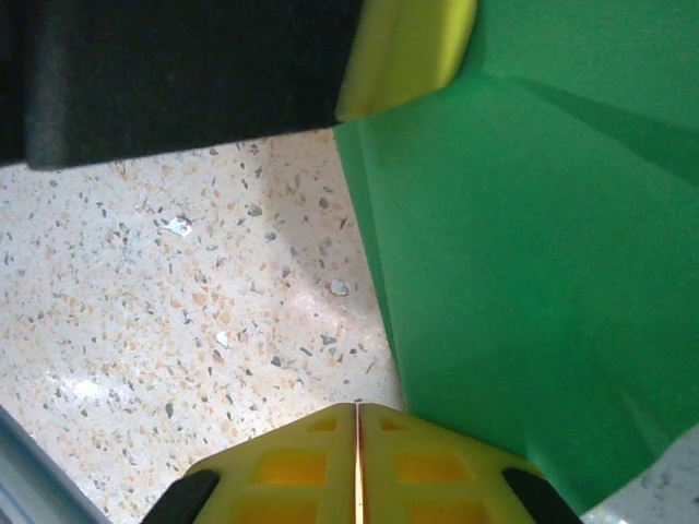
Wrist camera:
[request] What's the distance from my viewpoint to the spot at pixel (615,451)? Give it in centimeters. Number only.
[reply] 6.4
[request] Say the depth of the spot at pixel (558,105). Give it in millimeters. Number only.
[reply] 65
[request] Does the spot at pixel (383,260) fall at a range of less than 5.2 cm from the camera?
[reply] no
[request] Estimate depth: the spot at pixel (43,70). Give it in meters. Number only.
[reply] 0.044
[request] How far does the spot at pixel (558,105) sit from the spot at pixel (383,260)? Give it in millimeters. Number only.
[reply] 42
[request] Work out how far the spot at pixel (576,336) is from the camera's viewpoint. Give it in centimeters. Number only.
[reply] 6.4
